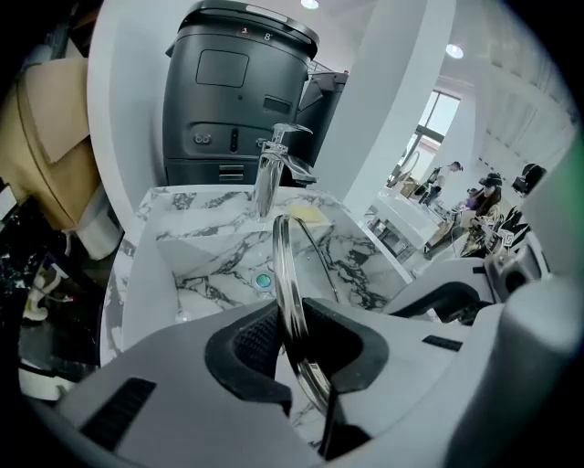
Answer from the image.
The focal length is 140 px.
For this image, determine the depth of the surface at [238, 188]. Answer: Approx. 27.4 cm.
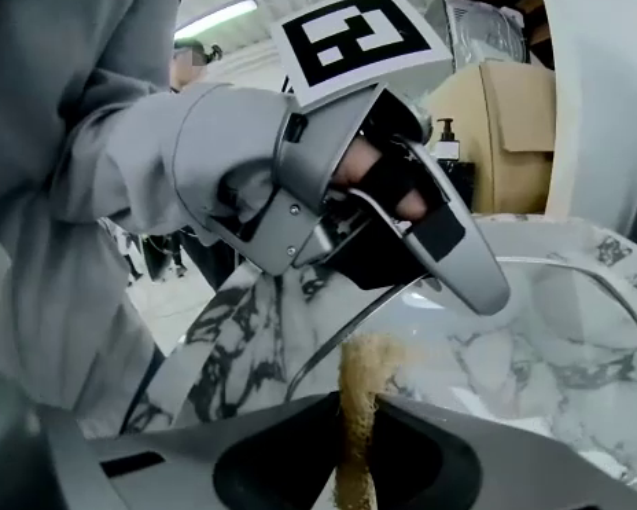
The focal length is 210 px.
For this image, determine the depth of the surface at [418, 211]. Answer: Approx. 10.0 cm.
